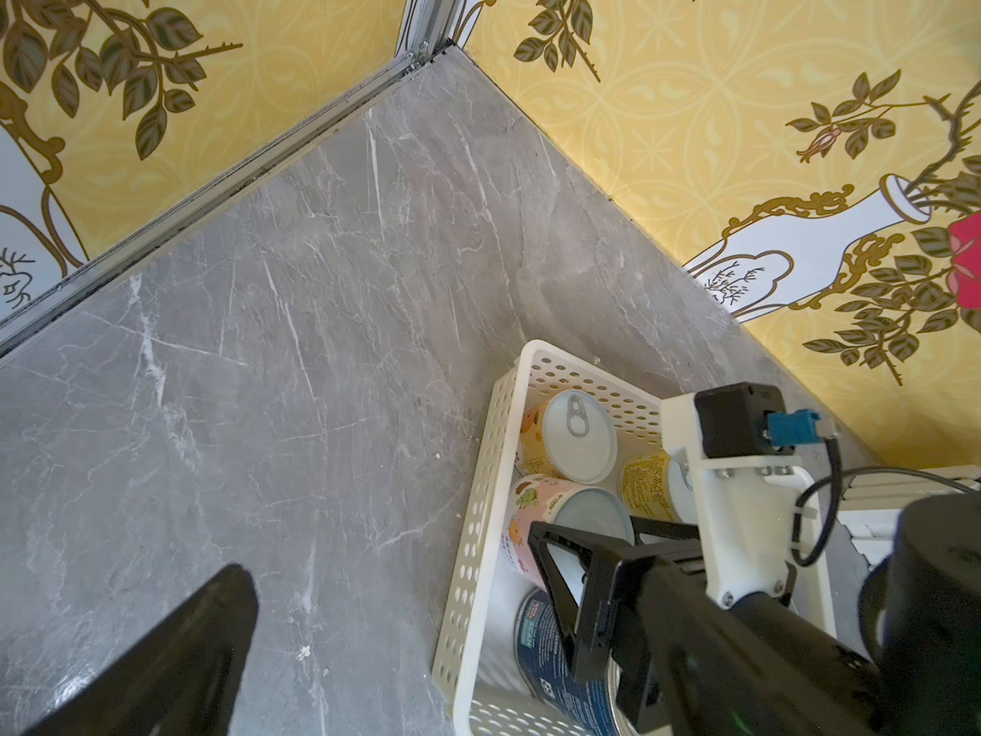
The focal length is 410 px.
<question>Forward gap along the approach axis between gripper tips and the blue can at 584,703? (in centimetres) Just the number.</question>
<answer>7.5</answer>
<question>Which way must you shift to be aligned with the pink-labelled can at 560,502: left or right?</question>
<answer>right</answer>
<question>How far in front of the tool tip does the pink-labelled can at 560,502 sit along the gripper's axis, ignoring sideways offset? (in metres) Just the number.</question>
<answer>0.158</answer>
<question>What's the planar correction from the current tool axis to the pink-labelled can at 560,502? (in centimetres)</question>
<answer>right by 8.5 / down by 13.4</answer>
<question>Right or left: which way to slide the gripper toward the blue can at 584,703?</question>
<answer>right</answer>
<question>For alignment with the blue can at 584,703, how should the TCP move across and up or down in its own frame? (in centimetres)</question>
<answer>right by 8.9 / down by 20.9</answer>
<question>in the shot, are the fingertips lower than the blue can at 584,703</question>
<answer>no</answer>
